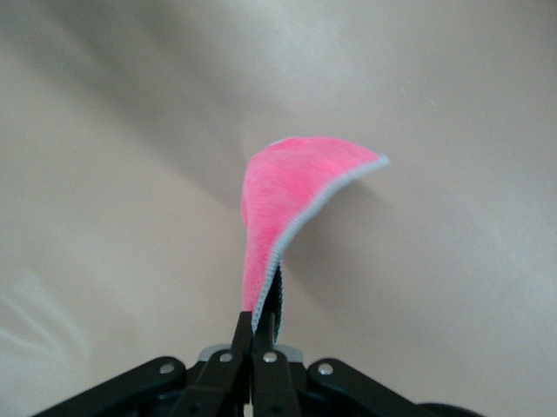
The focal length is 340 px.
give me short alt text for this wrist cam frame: Black gripper holding up a pink cloth
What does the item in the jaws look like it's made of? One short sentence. It looks like a soft, fuzzy fabric with a stitched edge.
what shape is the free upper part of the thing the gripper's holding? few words curved, drooping to a point
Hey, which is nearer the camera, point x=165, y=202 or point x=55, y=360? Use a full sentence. Point x=165, y=202 and point x=55, y=360 differ in depth, and the closer of them is point x=165, y=202.
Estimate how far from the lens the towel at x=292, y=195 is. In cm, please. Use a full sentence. Judging by eye, the towel at x=292, y=195 is 29.1 centimeters from the camera.
